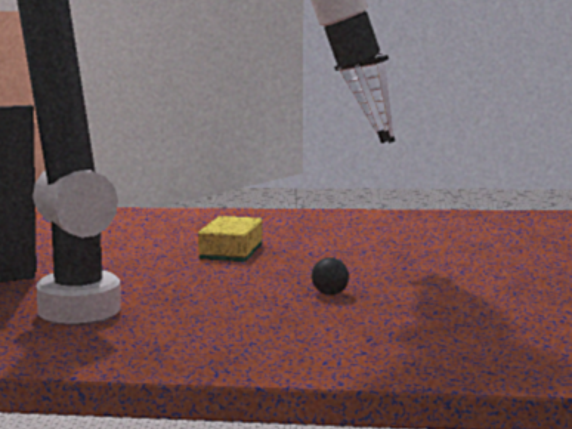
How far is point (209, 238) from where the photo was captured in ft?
3.332

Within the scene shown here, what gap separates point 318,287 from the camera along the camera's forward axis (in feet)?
2.878

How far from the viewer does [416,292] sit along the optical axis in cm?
90.5

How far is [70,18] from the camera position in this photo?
0.745 metres

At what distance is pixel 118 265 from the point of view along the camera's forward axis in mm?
993

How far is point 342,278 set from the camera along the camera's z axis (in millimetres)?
871

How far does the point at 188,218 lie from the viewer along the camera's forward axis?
4.130 ft
